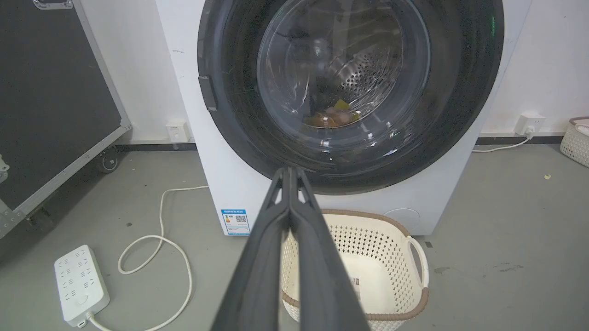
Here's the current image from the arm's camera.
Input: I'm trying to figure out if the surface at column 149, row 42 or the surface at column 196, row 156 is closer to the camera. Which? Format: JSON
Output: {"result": "surface at column 149, row 42"}
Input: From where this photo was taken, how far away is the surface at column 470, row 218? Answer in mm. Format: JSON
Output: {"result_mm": 728}
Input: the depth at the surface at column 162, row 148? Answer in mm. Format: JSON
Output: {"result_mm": 1188}
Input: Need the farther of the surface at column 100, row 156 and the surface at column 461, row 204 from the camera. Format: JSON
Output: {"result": "surface at column 100, row 156"}
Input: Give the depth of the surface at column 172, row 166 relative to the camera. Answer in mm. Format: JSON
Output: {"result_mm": 1069}
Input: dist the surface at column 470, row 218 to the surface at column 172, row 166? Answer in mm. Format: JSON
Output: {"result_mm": 1227}
